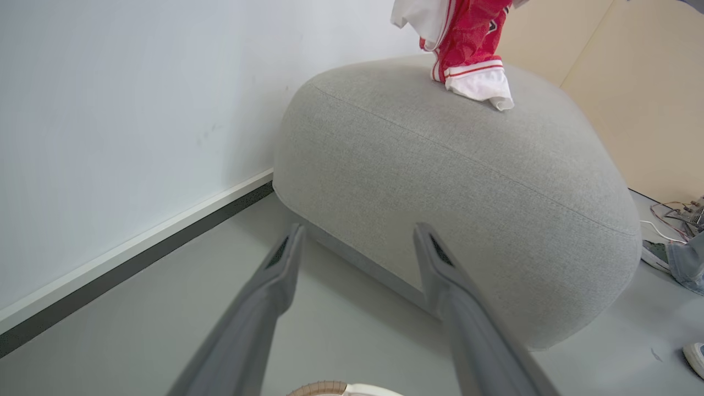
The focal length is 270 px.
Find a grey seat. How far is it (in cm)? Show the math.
Position in the image: (402, 154)
Opposite edges: (284, 116), (640, 252)
Size in the image = sqrt((640 - 284)**2 + (252 - 116)**2) = 381 px
Actual size ~ 51.8 cm
Depth = focal length * actual size / size in the image = 270 * 51.8 / 381 = 36.7 cm
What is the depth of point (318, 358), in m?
0.419
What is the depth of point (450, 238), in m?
0.360
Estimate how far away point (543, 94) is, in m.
0.547
